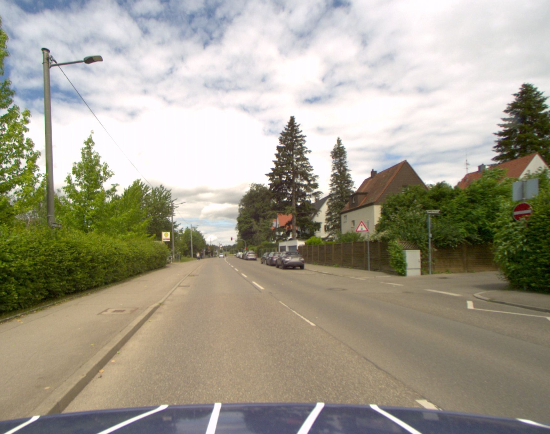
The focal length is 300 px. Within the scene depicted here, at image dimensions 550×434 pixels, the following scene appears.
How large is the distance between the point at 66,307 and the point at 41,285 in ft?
3.29

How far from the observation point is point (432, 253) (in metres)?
18.0

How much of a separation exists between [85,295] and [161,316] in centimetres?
472

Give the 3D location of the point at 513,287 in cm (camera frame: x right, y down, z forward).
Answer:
(761, 241, 1143)

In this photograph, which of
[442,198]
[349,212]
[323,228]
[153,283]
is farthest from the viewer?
[323,228]

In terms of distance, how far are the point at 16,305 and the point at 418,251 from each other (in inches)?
718

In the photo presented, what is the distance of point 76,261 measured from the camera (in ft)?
30.1

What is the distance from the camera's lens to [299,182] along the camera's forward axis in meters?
57.6

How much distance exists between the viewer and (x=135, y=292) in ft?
36.1

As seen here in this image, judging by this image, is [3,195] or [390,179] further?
[390,179]

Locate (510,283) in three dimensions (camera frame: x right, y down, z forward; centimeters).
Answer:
(757, 230, 1152)

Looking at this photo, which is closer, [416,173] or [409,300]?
[409,300]

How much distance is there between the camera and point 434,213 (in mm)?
19308

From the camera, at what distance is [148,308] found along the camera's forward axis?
796 cm

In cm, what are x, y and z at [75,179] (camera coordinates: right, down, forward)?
(-1181, -228, 1636)

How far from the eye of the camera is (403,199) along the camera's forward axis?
65.3 ft

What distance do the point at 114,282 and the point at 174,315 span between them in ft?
24.9

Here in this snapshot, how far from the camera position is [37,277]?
717 centimetres

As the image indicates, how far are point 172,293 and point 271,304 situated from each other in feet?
14.5

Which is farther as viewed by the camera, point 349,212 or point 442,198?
point 349,212

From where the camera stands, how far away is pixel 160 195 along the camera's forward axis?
4681cm

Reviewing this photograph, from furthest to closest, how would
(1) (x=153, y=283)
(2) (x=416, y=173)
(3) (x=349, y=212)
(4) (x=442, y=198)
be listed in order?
(3) (x=349, y=212) → (2) (x=416, y=173) → (4) (x=442, y=198) → (1) (x=153, y=283)

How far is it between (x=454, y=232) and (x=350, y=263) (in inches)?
275
